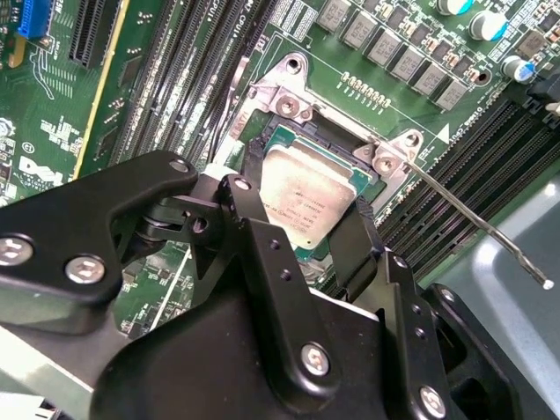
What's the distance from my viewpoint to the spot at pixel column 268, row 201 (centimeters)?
14.8 centimeters or so.

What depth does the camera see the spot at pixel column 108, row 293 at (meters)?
About 0.061 meters.

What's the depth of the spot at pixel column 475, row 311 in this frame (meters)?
About 0.155 meters.

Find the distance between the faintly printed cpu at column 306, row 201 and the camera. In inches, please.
Approximately 5.8 inches.

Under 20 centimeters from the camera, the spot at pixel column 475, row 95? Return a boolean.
true

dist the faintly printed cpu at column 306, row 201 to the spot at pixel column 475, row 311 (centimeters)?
My estimate is 9.1 centimeters.

